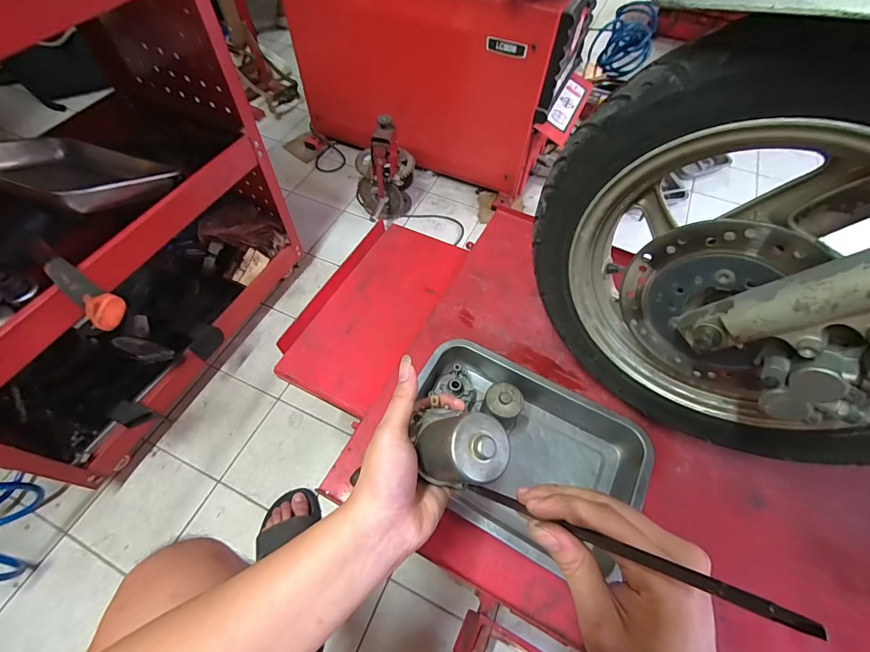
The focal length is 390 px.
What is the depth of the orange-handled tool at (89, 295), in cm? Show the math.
Edges: (42, 268), (122, 321)
Real span across the line of sight ≈ 12.9 cm
Apparent span = √((122 − 42)² + (321 − 268)²) = 96 px
Distance = focal length × real span / apparent span = 390 × 12.9 / 96 = 52.4 cm
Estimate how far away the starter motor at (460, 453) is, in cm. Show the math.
Edges: (414, 448), (510, 448)
Real span across the line of sight ≈ 7.5 cm
Apparent span = 510 − 414 = 96 px
Distance = focal length × real span / apparent span = 390 × 7.5 / 96 = 30.5 cm
